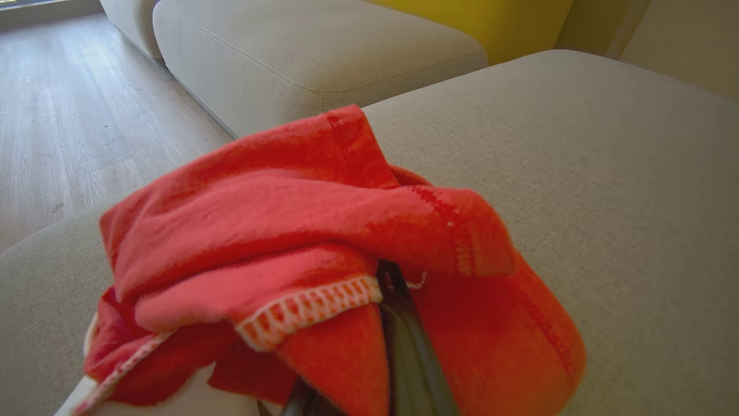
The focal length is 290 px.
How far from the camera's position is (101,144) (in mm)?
935

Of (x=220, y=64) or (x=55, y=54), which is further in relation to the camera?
(x=55, y=54)

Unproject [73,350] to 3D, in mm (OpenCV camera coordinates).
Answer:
(-175, 84, 161)

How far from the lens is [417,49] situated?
1.967 feet

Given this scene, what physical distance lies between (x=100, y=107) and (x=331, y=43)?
1.113 meters

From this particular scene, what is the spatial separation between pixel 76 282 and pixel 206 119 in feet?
3.381

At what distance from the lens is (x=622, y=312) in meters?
0.182

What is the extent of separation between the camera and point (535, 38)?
0.726m

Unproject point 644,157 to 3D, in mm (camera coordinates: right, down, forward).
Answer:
(314, -58, 320)

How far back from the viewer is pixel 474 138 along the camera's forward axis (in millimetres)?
326

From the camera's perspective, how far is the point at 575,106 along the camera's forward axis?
407 mm

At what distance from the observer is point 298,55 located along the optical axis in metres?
0.557

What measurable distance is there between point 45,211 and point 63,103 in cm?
73.0

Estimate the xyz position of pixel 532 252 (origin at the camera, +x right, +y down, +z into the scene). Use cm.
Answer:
(12.1, 3.3, 21.4)

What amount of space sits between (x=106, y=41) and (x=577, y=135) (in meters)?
2.462

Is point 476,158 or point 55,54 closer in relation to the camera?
point 476,158

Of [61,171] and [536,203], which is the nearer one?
[536,203]

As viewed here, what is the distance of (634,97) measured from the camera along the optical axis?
1.463 ft

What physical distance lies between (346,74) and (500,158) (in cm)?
33.0

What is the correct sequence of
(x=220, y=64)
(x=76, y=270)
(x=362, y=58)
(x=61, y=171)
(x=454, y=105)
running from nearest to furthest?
(x=76, y=270), (x=454, y=105), (x=362, y=58), (x=220, y=64), (x=61, y=171)

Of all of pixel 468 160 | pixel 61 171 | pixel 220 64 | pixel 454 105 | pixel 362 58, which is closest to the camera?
pixel 468 160

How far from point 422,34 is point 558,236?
60.4 centimetres

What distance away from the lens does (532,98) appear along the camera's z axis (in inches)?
16.57
